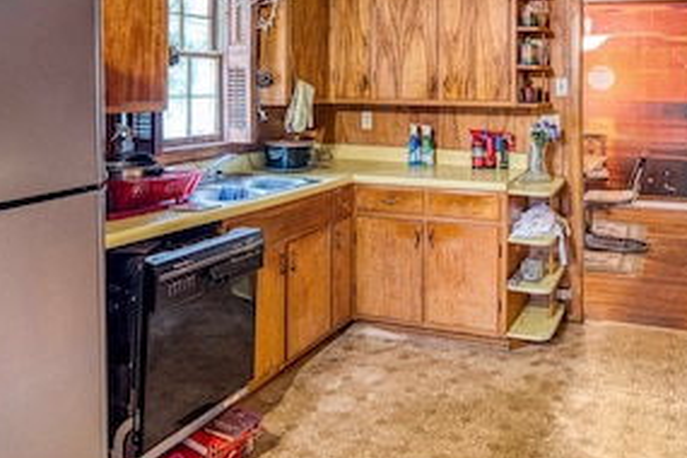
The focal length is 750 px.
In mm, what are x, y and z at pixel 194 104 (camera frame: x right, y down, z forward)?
(-801, -680, 4102)

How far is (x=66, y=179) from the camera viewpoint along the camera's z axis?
5.73ft

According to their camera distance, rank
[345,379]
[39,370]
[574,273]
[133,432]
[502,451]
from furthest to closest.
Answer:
1. [574,273]
2. [345,379]
3. [502,451]
4. [133,432]
5. [39,370]

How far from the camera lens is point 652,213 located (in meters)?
8.02

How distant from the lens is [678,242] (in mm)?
6837

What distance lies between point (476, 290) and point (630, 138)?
5398 mm

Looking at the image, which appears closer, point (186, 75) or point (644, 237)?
point (186, 75)

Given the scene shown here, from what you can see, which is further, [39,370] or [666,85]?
[666,85]

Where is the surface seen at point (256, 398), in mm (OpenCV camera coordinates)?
(-397, 795, 3605)

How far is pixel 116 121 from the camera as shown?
3438 millimetres

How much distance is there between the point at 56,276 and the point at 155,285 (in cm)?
72

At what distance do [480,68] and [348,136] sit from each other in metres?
1.14

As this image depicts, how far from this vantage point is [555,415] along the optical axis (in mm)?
3358

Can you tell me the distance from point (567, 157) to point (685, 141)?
14.7 ft

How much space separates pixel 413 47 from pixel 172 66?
5.27ft

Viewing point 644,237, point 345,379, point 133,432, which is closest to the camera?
point 133,432

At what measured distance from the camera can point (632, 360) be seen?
13.2ft

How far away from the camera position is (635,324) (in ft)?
15.2

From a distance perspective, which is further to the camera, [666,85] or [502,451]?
[666,85]

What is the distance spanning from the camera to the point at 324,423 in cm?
333

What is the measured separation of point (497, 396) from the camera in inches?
141

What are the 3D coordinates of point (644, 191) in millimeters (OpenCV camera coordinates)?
(3586, -448, 8621)

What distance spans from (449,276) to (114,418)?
2270mm
